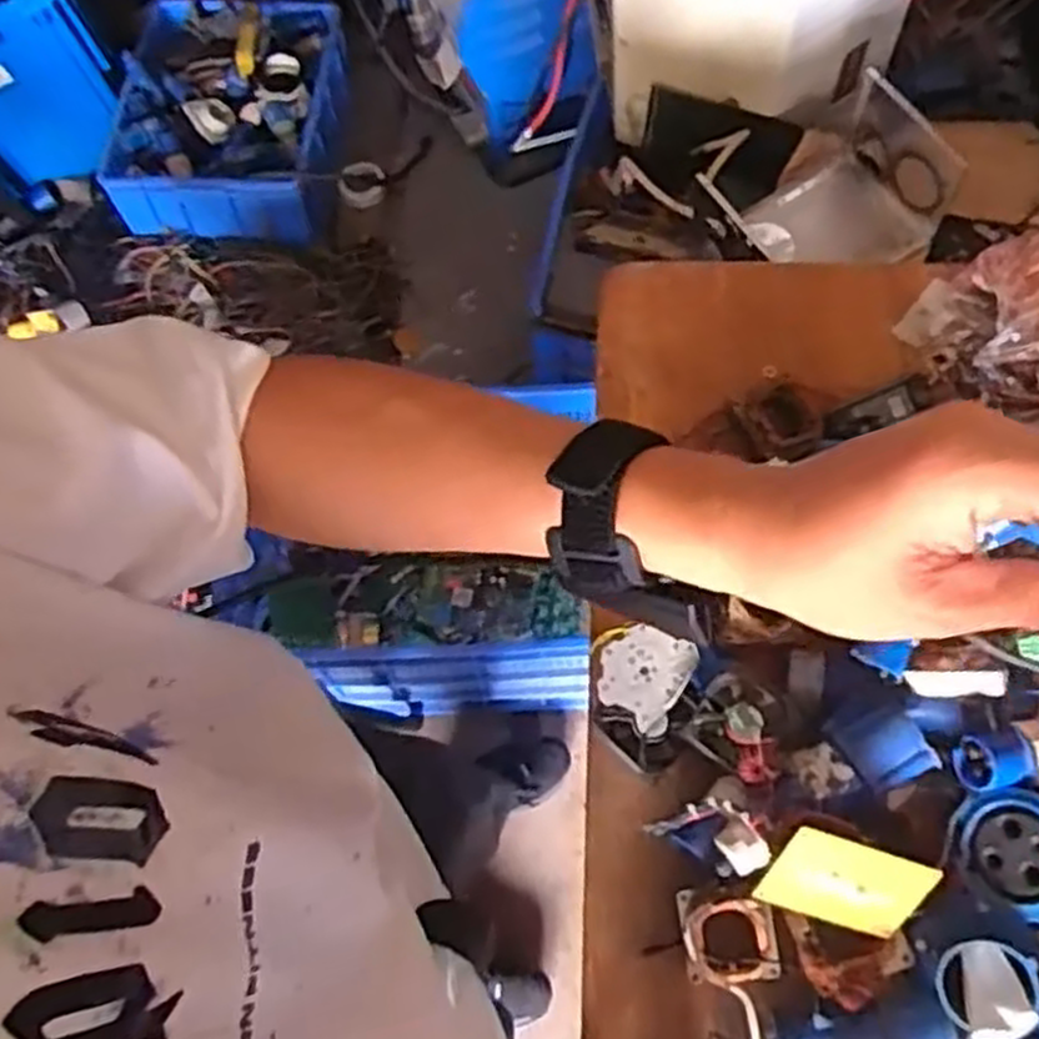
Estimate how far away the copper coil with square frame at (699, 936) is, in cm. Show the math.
Opposite edges: (681, 938), (777, 938)
Real size ≈ 7.9 cm
Apparent size = 777 − 681 = 96 px
Focal length ≈ 940 px
Distance from the camera = focal length × real size / apparent size = 940 × 7.9 / 96 = 77.4 cm
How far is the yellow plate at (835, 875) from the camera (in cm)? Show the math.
Opposite edges: (773, 860), (918, 907)
Real size ≈ 11.6 cm
Apparent size = √((918 − 773)² + (907 − 860)²) = 152 px
Distance from the camera = focal length × real size / apparent size = 940 × 11.6 / 152 = 71.7 cm
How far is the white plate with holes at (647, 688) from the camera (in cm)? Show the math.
Opposite edges: (687, 641), (639, 735)
Real size ≈ 9.6 cm
Apparent size = √((687 − 639)² + (735 − 641)²) = 106 px
Distance from the camera = focal length × real size / apparent size = 940 × 9.6 / 106 = 85.1 cm
